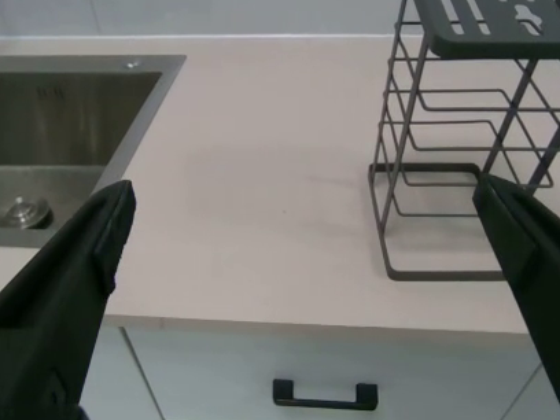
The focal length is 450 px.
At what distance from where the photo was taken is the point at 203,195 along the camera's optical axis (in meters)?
0.450

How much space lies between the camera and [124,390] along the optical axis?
45.2 centimetres

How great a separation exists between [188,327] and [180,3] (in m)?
0.612

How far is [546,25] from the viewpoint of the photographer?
25.5cm

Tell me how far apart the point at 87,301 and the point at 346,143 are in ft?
1.473

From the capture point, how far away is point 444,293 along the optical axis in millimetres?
352

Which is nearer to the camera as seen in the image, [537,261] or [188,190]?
[537,261]

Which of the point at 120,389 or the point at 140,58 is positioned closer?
the point at 120,389

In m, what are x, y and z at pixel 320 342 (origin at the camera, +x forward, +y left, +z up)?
(0.360, -0.032, -0.107)

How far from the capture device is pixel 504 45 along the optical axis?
0.247 metres

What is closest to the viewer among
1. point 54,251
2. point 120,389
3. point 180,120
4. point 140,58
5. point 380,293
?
point 54,251

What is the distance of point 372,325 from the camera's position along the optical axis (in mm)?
329

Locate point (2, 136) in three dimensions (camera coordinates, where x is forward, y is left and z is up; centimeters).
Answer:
(75.5, 47.0, 12.4)

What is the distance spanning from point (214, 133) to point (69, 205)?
31.7 centimetres

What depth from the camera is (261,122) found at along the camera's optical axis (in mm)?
557

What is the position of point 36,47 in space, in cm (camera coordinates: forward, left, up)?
(78.1, 42.4, 28.2)

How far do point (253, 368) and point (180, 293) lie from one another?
10.4 centimetres

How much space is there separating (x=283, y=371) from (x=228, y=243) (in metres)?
0.124

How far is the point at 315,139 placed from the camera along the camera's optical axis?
527mm

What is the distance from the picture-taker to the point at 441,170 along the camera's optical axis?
1.529 ft

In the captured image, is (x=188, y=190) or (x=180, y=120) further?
(x=180, y=120)

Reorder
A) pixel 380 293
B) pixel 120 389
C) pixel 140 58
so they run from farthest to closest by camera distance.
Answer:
pixel 140 58
pixel 120 389
pixel 380 293

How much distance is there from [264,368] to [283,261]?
10.1 centimetres
